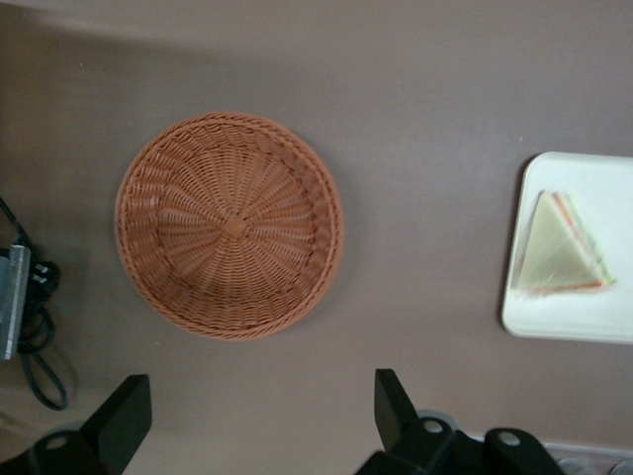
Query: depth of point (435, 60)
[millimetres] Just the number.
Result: 513
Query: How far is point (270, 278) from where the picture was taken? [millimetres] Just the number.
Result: 548
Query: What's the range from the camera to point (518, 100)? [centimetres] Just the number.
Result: 52
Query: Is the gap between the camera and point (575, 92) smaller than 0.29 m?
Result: No.
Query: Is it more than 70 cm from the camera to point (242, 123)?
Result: No.
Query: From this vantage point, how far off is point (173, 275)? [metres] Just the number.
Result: 0.54
